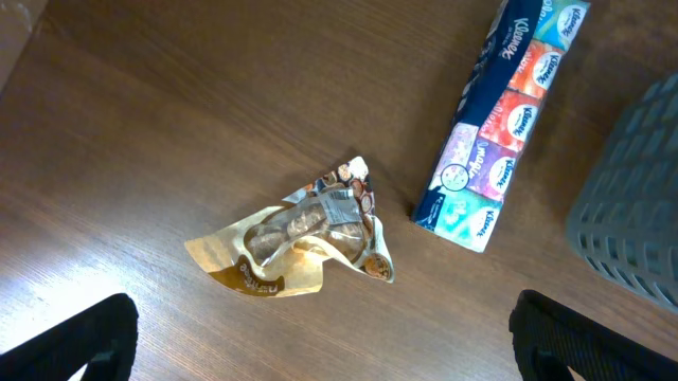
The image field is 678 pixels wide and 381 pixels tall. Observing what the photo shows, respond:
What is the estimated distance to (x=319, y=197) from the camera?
15.06 inches

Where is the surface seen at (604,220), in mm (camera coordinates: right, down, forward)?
(245, 27, 314)

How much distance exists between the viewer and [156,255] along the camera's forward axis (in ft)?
1.35

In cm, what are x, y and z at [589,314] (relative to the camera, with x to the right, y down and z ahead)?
(28.3, 14.0, 38.6)

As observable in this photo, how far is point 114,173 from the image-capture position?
1.358ft

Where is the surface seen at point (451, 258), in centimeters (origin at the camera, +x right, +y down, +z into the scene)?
(12.8, 7.7, 39.3)

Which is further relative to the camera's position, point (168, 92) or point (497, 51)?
point (168, 92)

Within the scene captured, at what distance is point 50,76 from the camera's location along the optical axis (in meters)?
0.42

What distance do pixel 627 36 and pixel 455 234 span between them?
30.9 centimetres

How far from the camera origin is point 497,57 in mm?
337

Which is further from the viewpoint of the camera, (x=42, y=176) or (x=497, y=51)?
(x=42, y=176)

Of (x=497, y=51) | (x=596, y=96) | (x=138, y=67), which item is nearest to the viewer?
(x=497, y=51)

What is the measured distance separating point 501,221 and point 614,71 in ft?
0.70

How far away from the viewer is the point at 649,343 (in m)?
0.38

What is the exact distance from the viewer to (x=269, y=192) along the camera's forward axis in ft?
1.32

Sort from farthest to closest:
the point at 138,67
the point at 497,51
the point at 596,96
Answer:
the point at 138,67 → the point at 596,96 → the point at 497,51

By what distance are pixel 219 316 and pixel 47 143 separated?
302 millimetres

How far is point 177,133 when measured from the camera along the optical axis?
1.346ft

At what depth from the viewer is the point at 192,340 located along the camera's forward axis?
0.41m

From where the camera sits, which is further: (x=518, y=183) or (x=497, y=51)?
(x=518, y=183)

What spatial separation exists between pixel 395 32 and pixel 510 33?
124 mm

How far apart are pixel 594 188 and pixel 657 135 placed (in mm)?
75

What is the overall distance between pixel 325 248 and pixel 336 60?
0.22 m
